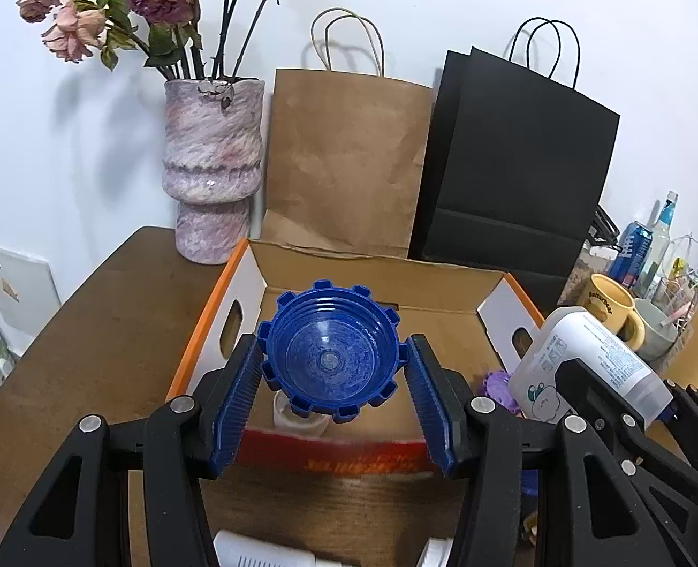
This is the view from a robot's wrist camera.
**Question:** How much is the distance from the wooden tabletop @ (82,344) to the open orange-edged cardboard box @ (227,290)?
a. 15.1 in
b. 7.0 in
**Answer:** b.

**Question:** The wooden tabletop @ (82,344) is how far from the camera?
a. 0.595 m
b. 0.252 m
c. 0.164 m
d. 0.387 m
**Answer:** b.

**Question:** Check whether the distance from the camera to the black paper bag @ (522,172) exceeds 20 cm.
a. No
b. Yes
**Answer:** b.

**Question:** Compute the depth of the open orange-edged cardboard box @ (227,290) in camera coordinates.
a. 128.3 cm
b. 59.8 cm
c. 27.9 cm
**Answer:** c.

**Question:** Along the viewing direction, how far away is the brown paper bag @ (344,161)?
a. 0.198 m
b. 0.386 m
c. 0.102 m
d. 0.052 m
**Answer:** b.

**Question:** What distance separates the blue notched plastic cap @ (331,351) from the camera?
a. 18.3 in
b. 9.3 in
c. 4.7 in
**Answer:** c.

